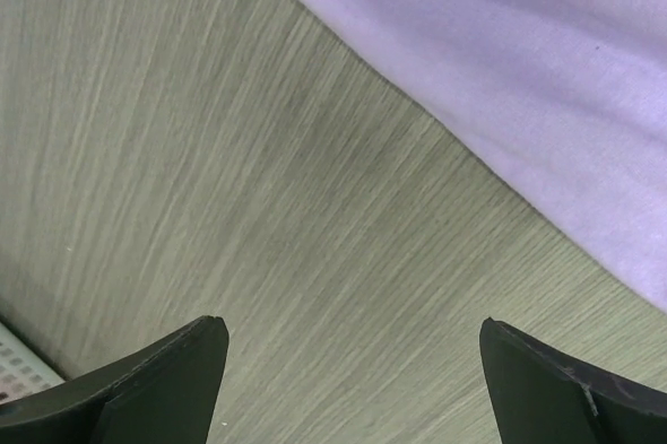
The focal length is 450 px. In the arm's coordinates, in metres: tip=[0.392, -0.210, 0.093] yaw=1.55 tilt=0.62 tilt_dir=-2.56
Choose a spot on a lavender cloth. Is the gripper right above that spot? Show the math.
Lavender cloth: pixel (589, 101)
Where the gripper would land: (413, 256)
Offset right in the image ≈ 0.066 m
Offset up in the image ≈ 0.071 m
Image right, in the arm's axes = (cos(yaw), sin(yaw)) = (cos(1.55), sin(1.55)) = (0.021, 1.000)
Image up, in the arm's axes = (-sin(yaw), cos(yaw)) = (-1.000, 0.021)
Move = offset right * image right + offset up * image up = 0.066 * (0.021, 1.000) + 0.071 * (-1.000, 0.021) = (-0.070, 0.067) m
New position = tip + move = (0.392, -0.210) + (-0.070, 0.067) = (0.322, -0.143) m
Distance to move = sqrt((-0.070)^2 + 0.067^2) = 0.097 m
Lined up (within 0.02 m)? 0.097 >= 0.02, so no
